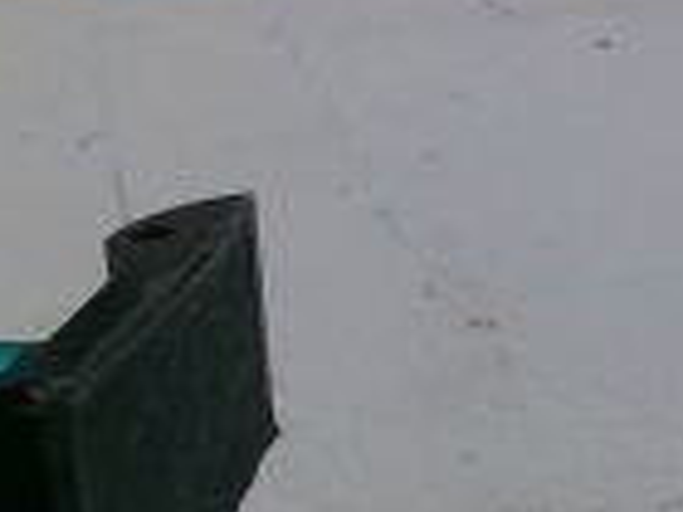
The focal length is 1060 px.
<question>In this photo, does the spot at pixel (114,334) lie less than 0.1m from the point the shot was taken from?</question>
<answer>yep</answer>
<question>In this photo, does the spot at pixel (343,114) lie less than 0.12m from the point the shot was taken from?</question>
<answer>nope</answer>
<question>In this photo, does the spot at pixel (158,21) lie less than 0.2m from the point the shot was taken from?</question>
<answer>nope</answer>
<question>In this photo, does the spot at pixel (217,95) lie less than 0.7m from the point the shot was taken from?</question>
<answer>yep</answer>
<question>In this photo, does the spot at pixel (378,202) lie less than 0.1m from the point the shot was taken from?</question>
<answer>nope</answer>
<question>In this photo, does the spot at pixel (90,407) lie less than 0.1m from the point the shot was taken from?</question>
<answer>yep</answer>
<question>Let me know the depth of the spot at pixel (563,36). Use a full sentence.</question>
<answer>From where the picture was taken, the spot at pixel (563,36) is about 0.319m away.</answer>
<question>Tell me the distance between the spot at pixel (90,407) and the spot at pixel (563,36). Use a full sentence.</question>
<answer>Going straight from the spot at pixel (90,407) to the spot at pixel (563,36) covers 0.274m.</answer>
